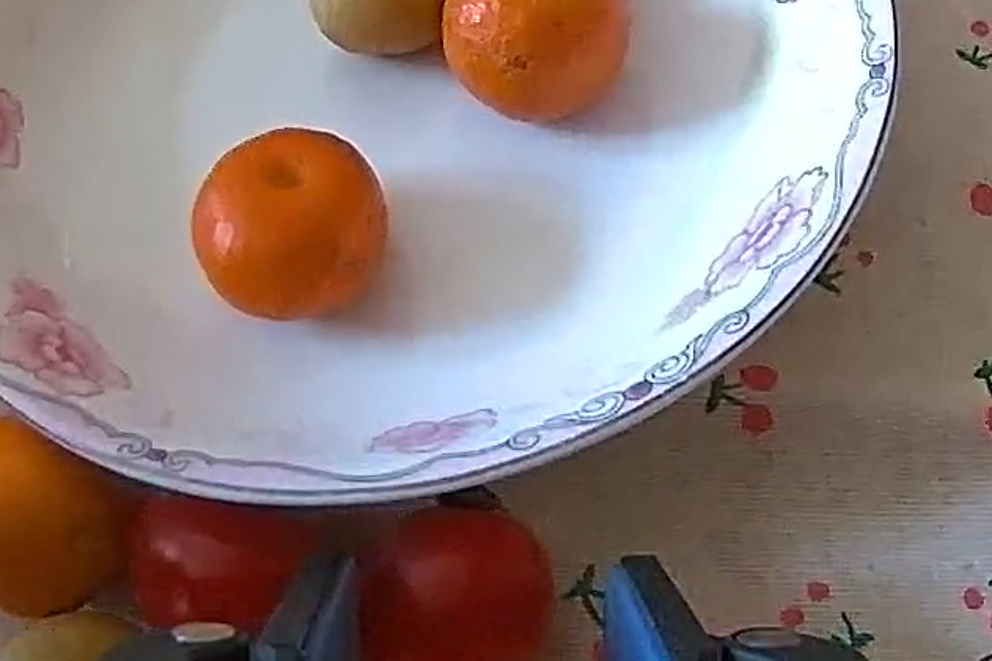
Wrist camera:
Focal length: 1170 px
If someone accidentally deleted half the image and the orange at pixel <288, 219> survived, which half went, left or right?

Right.

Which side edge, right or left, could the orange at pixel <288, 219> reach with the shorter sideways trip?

Left.

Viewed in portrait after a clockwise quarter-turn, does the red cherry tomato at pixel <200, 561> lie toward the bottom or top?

Top.

